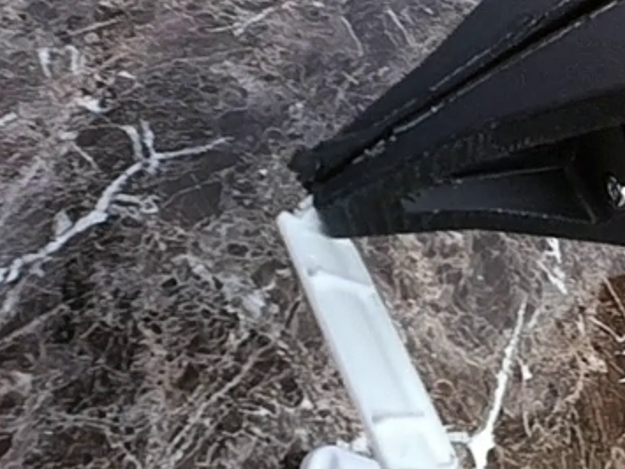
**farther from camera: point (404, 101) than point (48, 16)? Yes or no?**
no

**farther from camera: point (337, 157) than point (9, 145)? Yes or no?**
no

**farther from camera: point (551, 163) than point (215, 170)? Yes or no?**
no

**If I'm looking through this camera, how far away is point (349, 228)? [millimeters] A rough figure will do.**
about 119 millimeters

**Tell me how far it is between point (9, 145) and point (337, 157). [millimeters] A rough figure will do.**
about 221 millimeters

